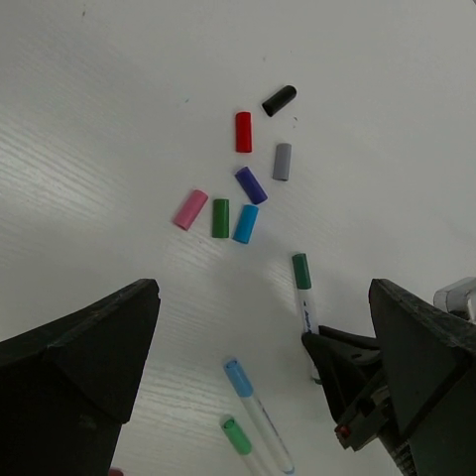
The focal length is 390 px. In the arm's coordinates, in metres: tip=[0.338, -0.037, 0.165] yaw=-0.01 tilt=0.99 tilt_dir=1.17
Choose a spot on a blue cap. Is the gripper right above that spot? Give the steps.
Blue cap: at (232, 367)
Going straight down, the gripper lands at: (164, 265)
Gap right in the image ≈ 0.053 m
Gap up in the image ≈ -0.082 m
Image right, in the arm's axes = (cos(yaw), sin(yaw)) = (cos(-0.01), sin(-0.01)) = (1.000, -0.010)
Image up, in the arm's axes = (-sin(yaw), cos(yaw)) = (0.010, 1.000)
Move = gap right × image right + gap up × image up = 0.053 × (1.000, -0.010) + (-0.082) × (0.010, 1.000) = (0.052, -0.083) m
New position = tip + move = (0.338, -0.037) + (0.052, -0.083) = (0.390, -0.120) m
Length of the move = √(0.052² + (-0.083)²) = 0.098 m
Lined up (within 0.02 m)? 0.098 ≥ 0.02, so no
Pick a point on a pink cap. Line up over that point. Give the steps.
Pink cap: at (197, 198)
Going straight down, the gripper lands at: (164, 265)
Gap right in the image ≈ 0.024 m
Gap up in the image ≈ 0.048 m
Image right, in the arm's axes = (cos(yaw), sin(yaw)) = (cos(-0.01), sin(-0.01)) = (1.000, -0.010)
Image up, in the arm's axes = (-sin(yaw), cos(yaw)) = (0.010, 1.000)
Move = gap right × image right + gap up × image up = 0.024 × (1.000, -0.010) + 0.048 × (0.010, 1.000) = (0.024, 0.048) m
New position = tip + move = (0.338, -0.037) + (0.024, 0.048) = (0.362, 0.011) m
Length of the move = √(0.024² + 0.048²) = 0.054 m
Lined up already (within 0.02 m)? 0.054 ≥ 0.02, so no
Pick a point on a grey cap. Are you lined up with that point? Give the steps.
Grey cap: at (283, 149)
Going straight down, the gripper lands at: (164, 265)
Gap right in the image ≈ 0.095 m
Gap up in the image ≈ 0.093 m
Image right, in the arm's axes = (cos(yaw), sin(yaw)) = (cos(-0.01), sin(-0.01)) = (1.000, -0.010)
Image up, in the arm's axes = (-sin(yaw), cos(yaw)) = (0.010, 1.000)
Move = gap right × image right + gap up × image up = 0.095 × (1.000, -0.010) + 0.093 × (0.010, 1.000) = (0.096, 0.092) m
New position = tip + move = (0.338, -0.037) + (0.096, 0.092) = (0.434, 0.055) m
Length of the move = √(0.096² + 0.092²) = 0.133 m
Lined up (within 0.02 m)? 0.133 ≥ 0.02, so no
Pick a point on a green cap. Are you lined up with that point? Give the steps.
Green cap: at (300, 267)
Going straight down, the gripper lands at: (164, 265)
Gap right in the image ≈ 0.115 m
Gap up in the image ≈ -0.006 m
Image right, in the arm's axes = (cos(yaw), sin(yaw)) = (cos(-0.01), sin(-0.01)) = (1.000, -0.010)
Image up, in the arm's axes = (-sin(yaw), cos(yaw)) = (0.010, 1.000)
Move = gap right × image right + gap up × image up = 0.115 × (1.000, -0.010) + (-0.006) × (0.010, 1.000) = (0.115, -0.007) m
New position = tip + move = (0.338, -0.037) + (0.115, -0.007) = (0.453, -0.044) m
Length of the move = √(0.115² + (-0.007)²) = 0.115 m
Lined up (within 0.02 m)? 0.115 ≥ 0.02, so no
